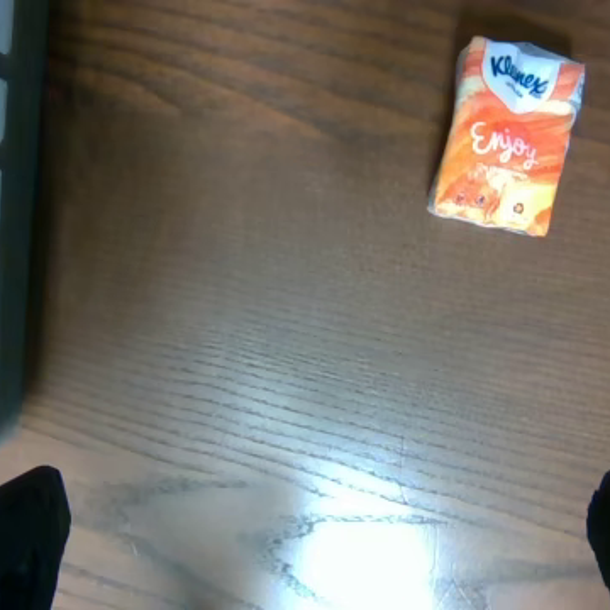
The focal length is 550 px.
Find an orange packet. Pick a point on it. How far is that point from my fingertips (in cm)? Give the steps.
Where the fingertips would meet: at (319, 500), depth ≈ 9.5 cm
Orange packet: at (517, 82), depth ≈ 22.7 cm
Ahead = object depth - fingertip depth = 22.7 - 9.5 = 13.2 cm
Right of the fingertips ≈ 8.1 cm
Down from the fingertips ≈ -12.6 cm
Straight-line distance = sqrt(ahead^2 + right^2 + down^2) = sqrt(13.2^2 + 8.1^2 + (-12.6)^2) = 20.0 cm
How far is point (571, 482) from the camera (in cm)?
27.8
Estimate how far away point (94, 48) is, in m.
0.27
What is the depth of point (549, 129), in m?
0.23
